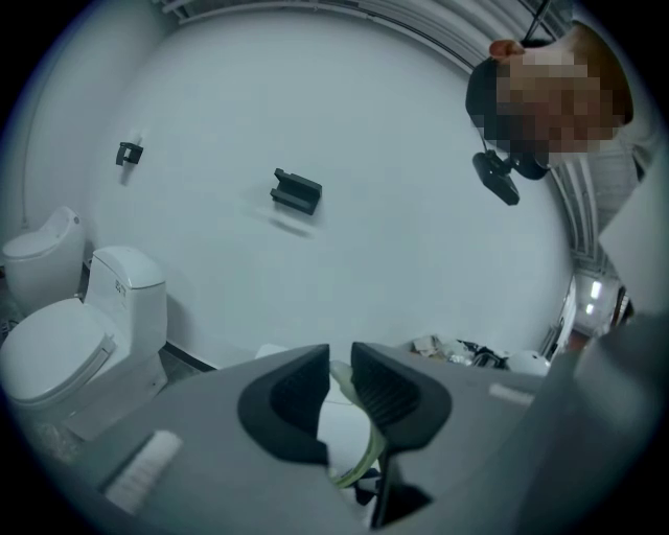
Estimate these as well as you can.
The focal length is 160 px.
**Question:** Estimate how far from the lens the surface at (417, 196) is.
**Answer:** 60.8 centimetres

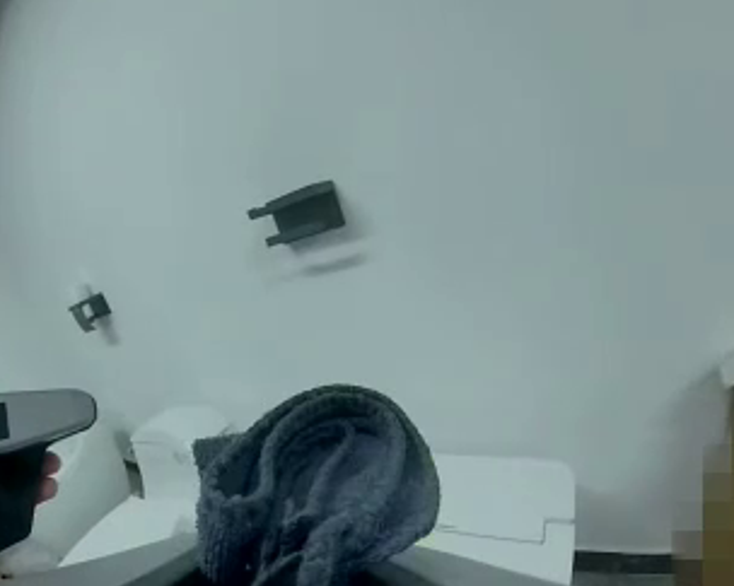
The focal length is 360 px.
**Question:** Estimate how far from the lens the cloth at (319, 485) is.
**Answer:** 7.9 centimetres

